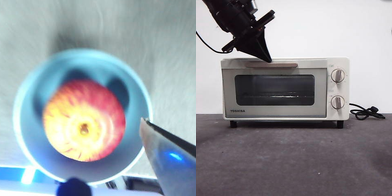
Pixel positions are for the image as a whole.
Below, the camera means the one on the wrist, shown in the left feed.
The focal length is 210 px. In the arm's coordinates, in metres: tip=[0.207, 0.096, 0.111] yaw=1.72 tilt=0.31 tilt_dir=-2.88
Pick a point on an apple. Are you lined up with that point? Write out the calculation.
Apple: pixel (85, 120)
Spot straight below the gripper: (72, 111)
Error right in the picture ~ 0.011 m
Error up in the picture ~ -0.008 m
Picture right, in the arm's axes = (cos(yaw), sin(yaw)) = (cos(1.72), sin(1.72)) = (-0.149, 0.989)
Picture up, in the arm's axes = (-sin(yaw), cos(yaw)) = (-0.989, -0.149)
Move = error right * picture right + error up * picture up = 0.011 * (-0.149, 0.989) + (-0.008) * (-0.989, -0.149) = (0.006, 0.012) m
Target = tip + move = (0.207, 0.096) + (0.006, 0.012) = (0.213, 0.108) m
Distance to move = sqrt(0.006**2 + 0.012**2) = 0.013 m
Lined up (within 0.02 m)? 0.013 < 0.02, so yes
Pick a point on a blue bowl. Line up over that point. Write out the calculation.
Blue bowl: pixel (26, 127)
Spot straight below the gripper: (72, 111)
Error right in the picture ~ -0.044 m
Error up in the picture ~ -0.020 m
Picture right, in the arm's axes = (cos(yaw), sin(yaw)) = (cos(1.72), sin(1.72)) = (-0.149, 0.989)
Picture up, in the arm's axes = (-sin(yaw), cos(yaw)) = (-0.989, -0.149)
Move = error right * picture right + error up * picture up = -0.044 * (-0.149, 0.989) + (-0.020) * (-0.989, -0.149) = (0.026, -0.041) m
Target = tip + move = (0.207, 0.096) + (0.026, -0.041) = (0.233, 0.055) m
Distance to move = sqrt(0.026**2 + (-0.041)**2) = 0.049 m
Lined up already (within 0.02 m)? 0.049 >= 0.02, so no
